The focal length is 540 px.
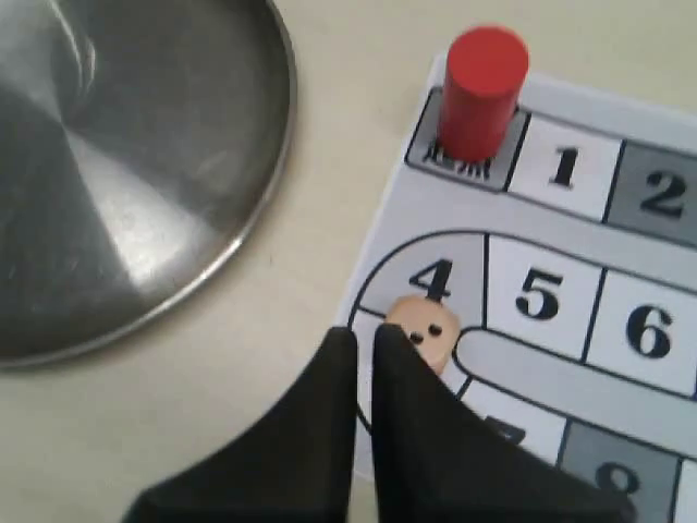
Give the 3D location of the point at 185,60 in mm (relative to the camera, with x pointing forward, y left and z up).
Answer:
(307, 92, 102)

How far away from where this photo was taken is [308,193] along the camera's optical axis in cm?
27.6

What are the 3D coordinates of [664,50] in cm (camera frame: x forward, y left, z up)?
(28.6, -16.8, 10.0)

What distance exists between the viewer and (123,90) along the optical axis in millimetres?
305

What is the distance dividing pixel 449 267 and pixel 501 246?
0.027 metres

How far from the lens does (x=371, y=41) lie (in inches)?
11.94

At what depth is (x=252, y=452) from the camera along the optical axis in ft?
0.220

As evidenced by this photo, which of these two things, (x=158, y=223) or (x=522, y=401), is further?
(x=158, y=223)

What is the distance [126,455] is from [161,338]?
2.07 inches

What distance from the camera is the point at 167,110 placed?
0.976 feet

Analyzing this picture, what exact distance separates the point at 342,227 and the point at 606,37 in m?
0.176

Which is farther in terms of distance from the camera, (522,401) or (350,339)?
(522,401)

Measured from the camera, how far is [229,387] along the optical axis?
24.6 cm

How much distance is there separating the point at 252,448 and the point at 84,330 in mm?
212

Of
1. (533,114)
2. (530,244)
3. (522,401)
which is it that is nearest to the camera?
(522,401)

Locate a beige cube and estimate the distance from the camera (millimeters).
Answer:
(426, 330), 219 millimeters

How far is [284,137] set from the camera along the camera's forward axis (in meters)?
0.270

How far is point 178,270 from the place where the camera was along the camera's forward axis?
10.23 inches
